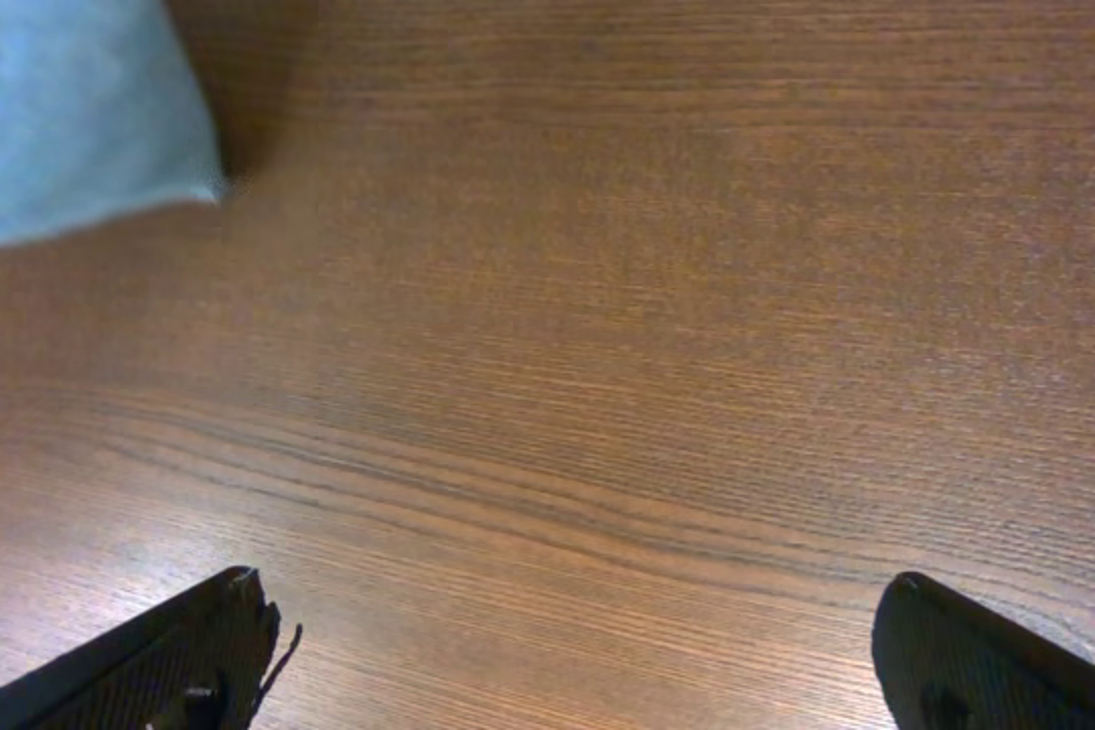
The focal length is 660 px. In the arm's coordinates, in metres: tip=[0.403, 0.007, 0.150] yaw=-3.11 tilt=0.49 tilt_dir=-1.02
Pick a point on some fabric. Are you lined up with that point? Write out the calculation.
Fabric: pixel (71, 124)
Spot straight below the gripper: (681, 452)
Gap right in the image ≈ -0.215 m
Gap up in the image ≈ 0.118 m
Image right, in the arm's axes = (cos(yaw), sin(yaw)) = (cos(-3.11), sin(-3.11)) = (-1.000, -0.032)
Image up, in the arm's axes = (-sin(yaw), cos(yaw)) = (0.032, -1.000)
Move = gap right × image right + gap up × image up = -0.215 × (-1.000, -0.032) + 0.118 × (0.032, -1.000) = (0.219, -0.111) m
Goal = tip + move = (0.403, 0.007) + (0.219, -0.111) = (0.622, -0.104) m
Distance to move = √(0.219² + (-0.111)²) = 0.246 m
Lined up (within 0.02 m)? 0.246 ≥ 0.02, so no
